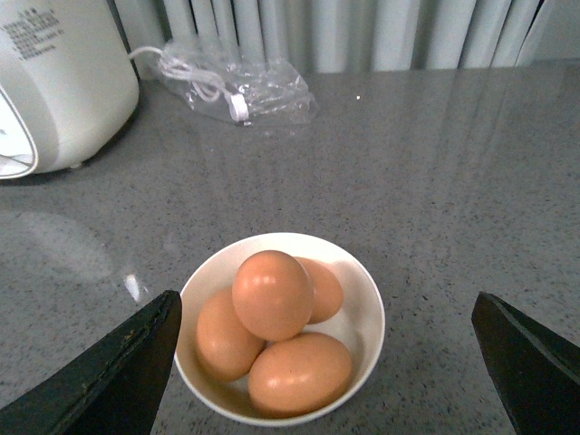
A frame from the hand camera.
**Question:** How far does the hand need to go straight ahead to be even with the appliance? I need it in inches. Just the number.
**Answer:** 10.7

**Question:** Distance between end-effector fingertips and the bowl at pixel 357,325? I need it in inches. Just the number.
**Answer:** 4.9

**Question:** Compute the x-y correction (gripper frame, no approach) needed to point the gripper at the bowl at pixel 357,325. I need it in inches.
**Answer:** 1.2 right / 3.6 down

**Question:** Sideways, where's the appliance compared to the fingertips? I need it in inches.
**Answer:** 8.4 left

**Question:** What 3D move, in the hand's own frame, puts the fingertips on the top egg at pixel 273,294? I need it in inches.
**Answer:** 0.6 left / 1.8 down / 2.2 forward

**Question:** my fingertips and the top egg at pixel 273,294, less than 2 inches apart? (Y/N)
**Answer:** N

